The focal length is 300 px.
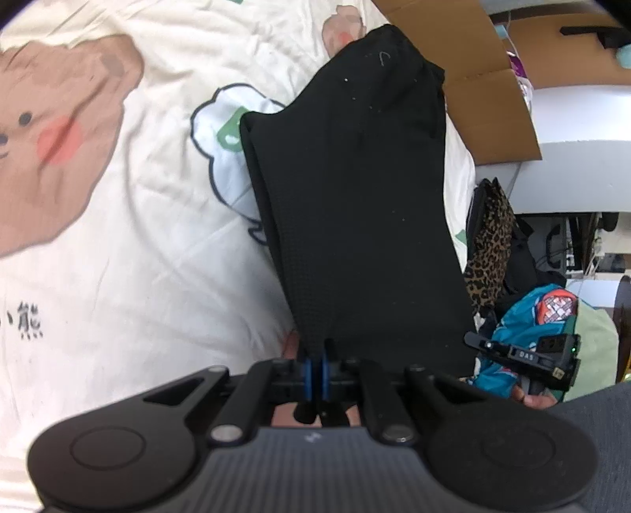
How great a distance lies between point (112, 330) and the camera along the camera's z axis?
0.169 metres

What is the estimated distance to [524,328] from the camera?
633 mm

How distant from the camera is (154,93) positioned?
0.171m

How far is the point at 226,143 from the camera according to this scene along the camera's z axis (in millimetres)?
220

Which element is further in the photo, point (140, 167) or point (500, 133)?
point (500, 133)

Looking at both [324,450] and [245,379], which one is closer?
[324,450]

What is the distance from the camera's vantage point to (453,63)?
46.3cm

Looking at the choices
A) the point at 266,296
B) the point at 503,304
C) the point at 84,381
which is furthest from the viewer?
the point at 503,304

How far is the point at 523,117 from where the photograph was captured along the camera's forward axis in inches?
17.72

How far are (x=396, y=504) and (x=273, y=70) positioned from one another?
13.01 inches

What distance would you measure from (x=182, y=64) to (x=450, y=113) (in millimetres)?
633

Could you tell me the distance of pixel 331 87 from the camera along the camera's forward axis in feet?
0.872

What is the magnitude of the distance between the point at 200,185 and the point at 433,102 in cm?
41.5

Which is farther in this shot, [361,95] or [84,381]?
[361,95]

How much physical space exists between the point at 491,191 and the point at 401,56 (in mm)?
433

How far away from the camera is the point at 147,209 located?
0.604 feet

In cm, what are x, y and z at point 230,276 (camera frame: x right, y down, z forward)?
(-6.9, 0.0, 23.2)

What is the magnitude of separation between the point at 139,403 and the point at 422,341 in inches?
12.33

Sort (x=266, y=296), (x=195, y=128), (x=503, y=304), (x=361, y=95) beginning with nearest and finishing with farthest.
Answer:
(x=195, y=128), (x=266, y=296), (x=361, y=95), (x=503, y=304)

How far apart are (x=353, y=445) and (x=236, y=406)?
3.3 centimetres

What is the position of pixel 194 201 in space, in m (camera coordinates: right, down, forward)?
(-0.094, -0.059, 0.208)

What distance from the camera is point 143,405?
0.210 feet

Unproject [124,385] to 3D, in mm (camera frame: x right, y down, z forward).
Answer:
(-140, 80, 171)
